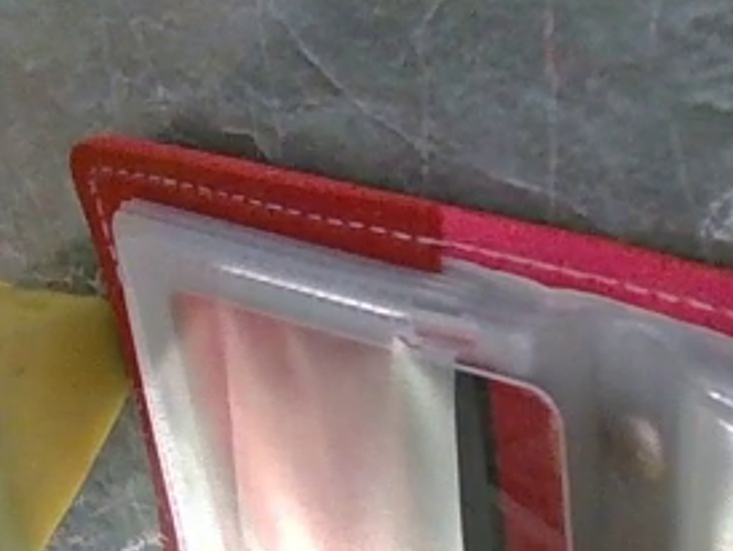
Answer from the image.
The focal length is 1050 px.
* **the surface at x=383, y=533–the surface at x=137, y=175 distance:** 5.1cm
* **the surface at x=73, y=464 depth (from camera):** 14.3cm
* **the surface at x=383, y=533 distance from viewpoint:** 10.9cm
